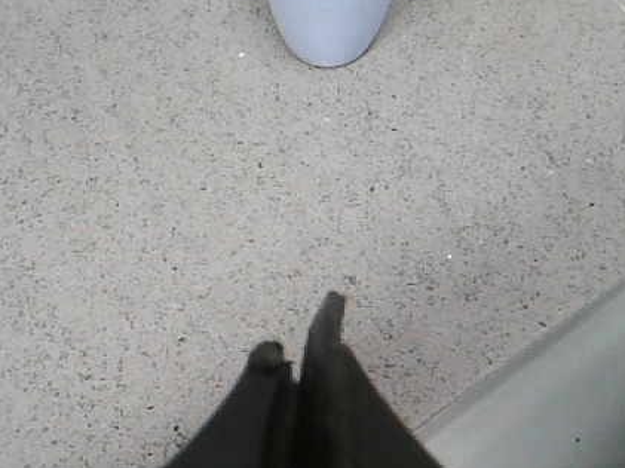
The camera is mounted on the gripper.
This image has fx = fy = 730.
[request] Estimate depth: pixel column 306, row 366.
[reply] 123 mm
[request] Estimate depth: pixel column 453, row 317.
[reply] 362 mm
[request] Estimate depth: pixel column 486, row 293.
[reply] 366 mm
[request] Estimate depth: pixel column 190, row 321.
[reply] 361 mm
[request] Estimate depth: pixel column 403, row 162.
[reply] 395 mm
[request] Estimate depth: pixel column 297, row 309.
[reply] 363 mm
